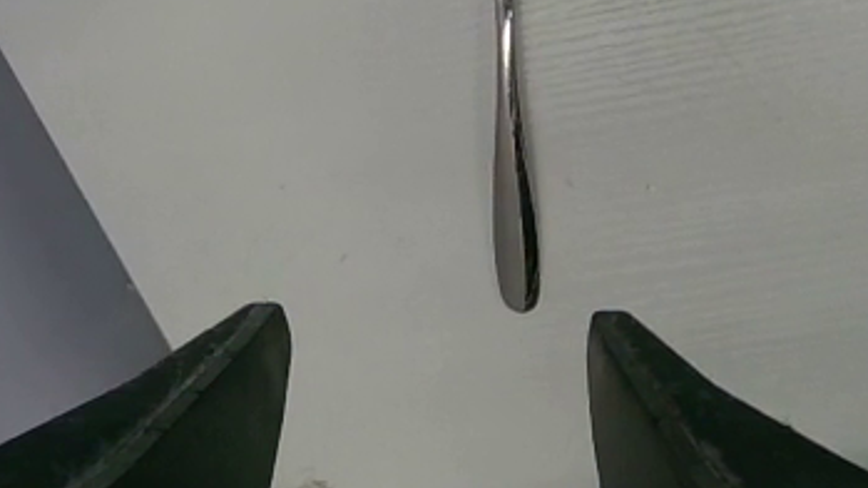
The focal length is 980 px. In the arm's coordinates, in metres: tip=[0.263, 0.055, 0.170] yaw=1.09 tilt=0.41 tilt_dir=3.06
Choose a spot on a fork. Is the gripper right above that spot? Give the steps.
Fork: at (508, 26)
Going straight down, the gripper lands at: (545, 15)
Error right in the picture ≈ -0.011 m
Error up in the picture ≈ -0.003 m
Picture right, in the arm's axes = (cos(yaw), sin(yaw)) = (cos(1.09), sin(1.09)) = (0.462, 0.887)
Picture up, in the arm's axes = (-sin(yaw), cos(yaw)) = (-0.887, 0.462)
Move = error right × picture right + error up × picture up = -0.011 × (0.462, 0.887) + (-0.003) × (-0.887, 0.462) = (-0.002, -0.011) m
Target = tip + move = (0.263, 0.055) + (-0.002, -0.011) = (0.261, 0.044) m
Length of the move = √((-0.002)² + (-0.011)²) = 0.011 m
Lined up (within 0.02 m)? 0.011 < 0.02, so yes
